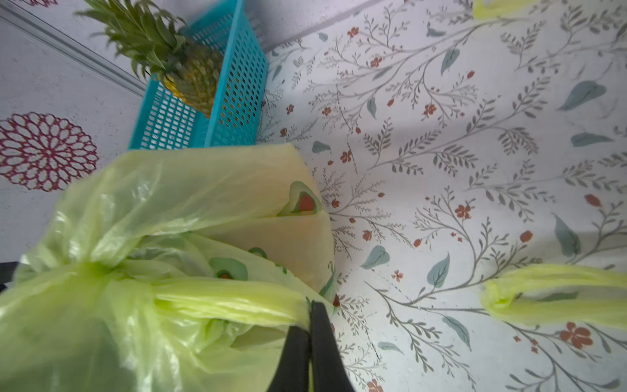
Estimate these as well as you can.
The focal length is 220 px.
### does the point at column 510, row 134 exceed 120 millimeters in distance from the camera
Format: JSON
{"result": true}

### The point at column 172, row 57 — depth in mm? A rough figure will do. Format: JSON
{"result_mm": 294}

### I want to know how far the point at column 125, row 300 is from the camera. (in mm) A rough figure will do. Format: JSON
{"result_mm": 106}

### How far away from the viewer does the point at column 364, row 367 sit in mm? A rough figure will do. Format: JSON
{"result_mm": 224}

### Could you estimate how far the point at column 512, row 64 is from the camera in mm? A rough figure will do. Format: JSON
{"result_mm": 223}

